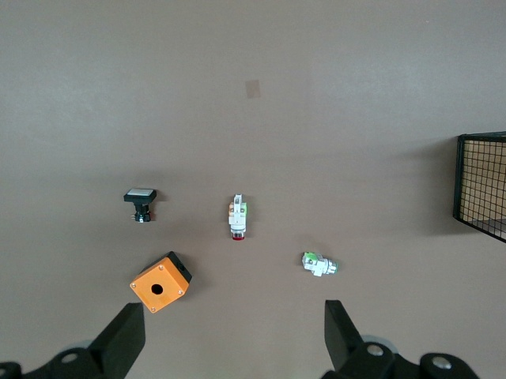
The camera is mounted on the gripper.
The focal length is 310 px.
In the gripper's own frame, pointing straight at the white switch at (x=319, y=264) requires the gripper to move down.
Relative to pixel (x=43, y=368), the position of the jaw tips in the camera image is higher.
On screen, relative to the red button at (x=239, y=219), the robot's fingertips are lower.
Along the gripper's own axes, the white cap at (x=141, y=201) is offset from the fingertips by 20 cm to the left, 1 cm up and 39 cm forward.
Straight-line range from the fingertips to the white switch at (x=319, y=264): 43 cm.
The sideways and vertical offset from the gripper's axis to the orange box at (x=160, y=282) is 16 cm to the left and 13 cm down.
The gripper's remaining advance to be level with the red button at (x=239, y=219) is 39 cm.
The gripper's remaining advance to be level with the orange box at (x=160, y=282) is 37 cm.
